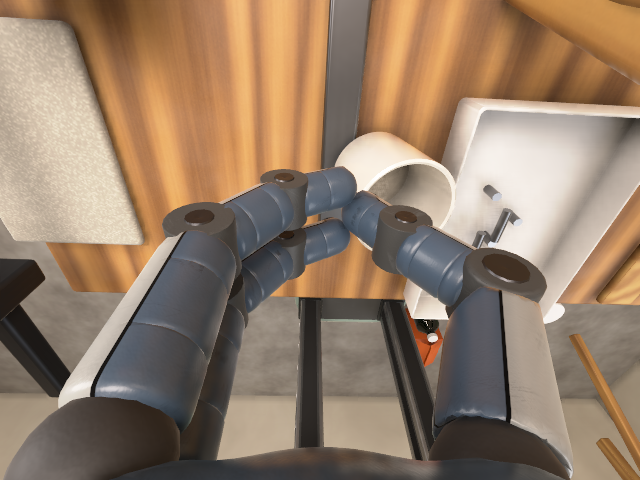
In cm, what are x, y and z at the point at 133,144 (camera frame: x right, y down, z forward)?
(-18.8, -9.6, 30.2)

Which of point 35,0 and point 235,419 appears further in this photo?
point 235,419

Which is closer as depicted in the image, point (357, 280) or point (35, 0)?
point (35, 0)

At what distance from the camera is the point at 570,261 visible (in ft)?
1.174

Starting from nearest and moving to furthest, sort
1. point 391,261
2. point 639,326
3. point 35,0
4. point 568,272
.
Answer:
point 391,261, point 35,0, point 568,272, point 639,326

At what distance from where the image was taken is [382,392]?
2186 millimetres

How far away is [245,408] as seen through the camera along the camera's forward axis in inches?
82.73

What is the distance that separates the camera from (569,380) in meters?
2.138

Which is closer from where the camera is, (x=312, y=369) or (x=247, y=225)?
(x=247, y=225)

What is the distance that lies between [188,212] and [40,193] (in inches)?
14.11

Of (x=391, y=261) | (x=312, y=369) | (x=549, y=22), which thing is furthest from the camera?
(x=312, y=369)

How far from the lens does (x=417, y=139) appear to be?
0.304 metres

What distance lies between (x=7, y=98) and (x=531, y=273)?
405 millimetres

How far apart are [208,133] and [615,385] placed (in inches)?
122.98

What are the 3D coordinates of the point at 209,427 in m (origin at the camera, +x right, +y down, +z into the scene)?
(-0.023, 0.038, 0.061)

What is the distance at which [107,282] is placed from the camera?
0.407 metres

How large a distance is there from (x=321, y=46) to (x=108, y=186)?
25.6 cm

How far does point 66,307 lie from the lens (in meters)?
1.631

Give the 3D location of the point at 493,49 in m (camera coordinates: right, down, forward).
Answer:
(0.151, -0.166, 0.261)

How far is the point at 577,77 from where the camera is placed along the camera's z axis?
0.275 meters

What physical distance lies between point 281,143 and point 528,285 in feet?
0.883

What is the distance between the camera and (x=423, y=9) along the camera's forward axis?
0.802 ft

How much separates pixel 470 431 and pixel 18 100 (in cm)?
39.7
